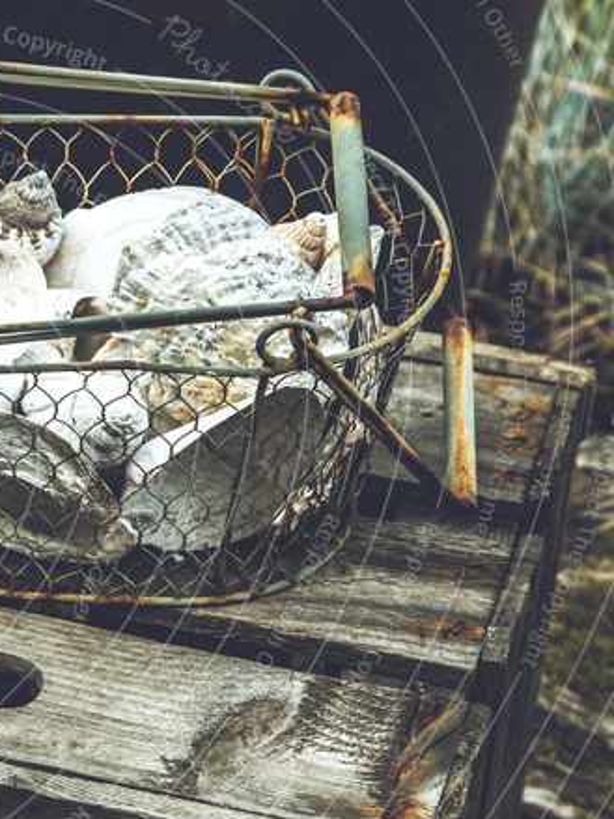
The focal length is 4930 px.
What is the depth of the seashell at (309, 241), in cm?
160.1
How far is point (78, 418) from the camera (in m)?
1.537
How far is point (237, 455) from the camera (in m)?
1.544
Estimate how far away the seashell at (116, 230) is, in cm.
160.7
